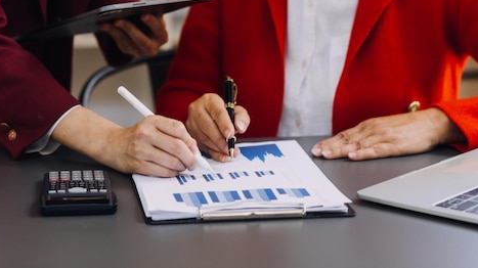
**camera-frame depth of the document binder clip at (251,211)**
about 50.7 inches

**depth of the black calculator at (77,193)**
about 52.0 inches

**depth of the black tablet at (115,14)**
about 61.5 inches

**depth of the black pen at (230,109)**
about 59.5 inches

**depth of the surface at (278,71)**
about 69.9 inches

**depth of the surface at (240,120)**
about 59.6 inches

